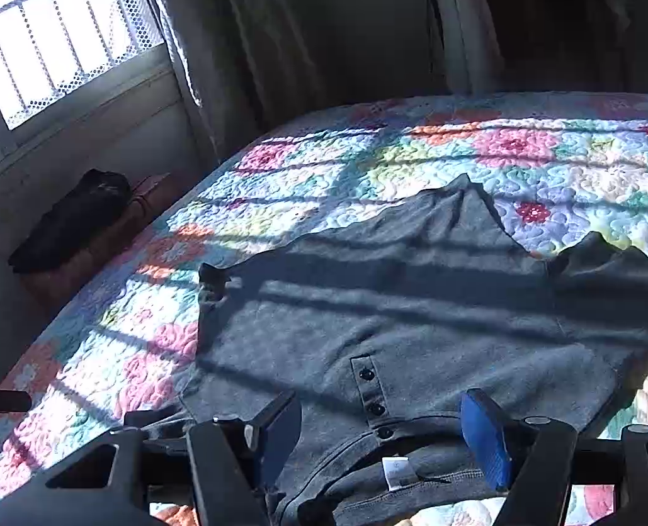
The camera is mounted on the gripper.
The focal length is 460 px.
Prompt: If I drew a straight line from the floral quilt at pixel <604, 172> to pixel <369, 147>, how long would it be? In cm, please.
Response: Just about 45.8 cm.

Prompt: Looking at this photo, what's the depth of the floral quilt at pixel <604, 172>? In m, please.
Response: Estimated at 0.596 m.

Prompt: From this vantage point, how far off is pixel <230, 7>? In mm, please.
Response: Somewhere near 1245 mm.

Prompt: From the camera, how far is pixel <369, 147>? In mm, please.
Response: It's roughly 910 mm from the lens.

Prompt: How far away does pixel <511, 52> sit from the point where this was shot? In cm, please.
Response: I'd estimate 109.4 cm.

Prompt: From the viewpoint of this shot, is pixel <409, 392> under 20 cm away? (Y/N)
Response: N

